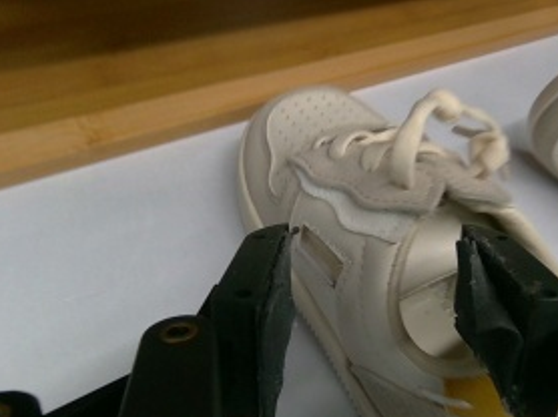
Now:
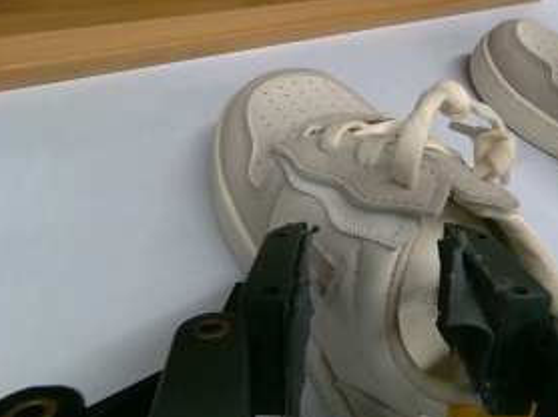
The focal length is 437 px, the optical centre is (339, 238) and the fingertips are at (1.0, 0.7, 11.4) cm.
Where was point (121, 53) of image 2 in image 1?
[208, 115]
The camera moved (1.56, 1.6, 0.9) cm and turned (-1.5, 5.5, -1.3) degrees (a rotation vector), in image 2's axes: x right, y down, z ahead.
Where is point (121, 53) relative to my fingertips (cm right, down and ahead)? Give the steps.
In image 1: (208, 115)
Lens distortion: small
Corrected for the turn = (208, 115) rotated by (1.5, -5.5, 1.3) degrees = (163, 95)
Parallax in x = 163 - 121 = 42 px
Pixels from centre = 163 - 339 = -176 px
Depth = (focal length * move right - pixels from centre * move ahead) / parallax = (437 * 1.56 - (-176) * 0.9) / 42 = (681.72 - (-158.4)) / 42 = 840.12 / 42 = 20.0 cm
Right of the camera: about -10.1 cm
Down from the camera: about -8.6 cm
Offset = (right, down, depth) - fingertips = (-10.1, -8.6, 20.0) - (1.0, 0.7, 11.4) = (-11.1, -9.3, 8.6) cm
Between the fingers? no
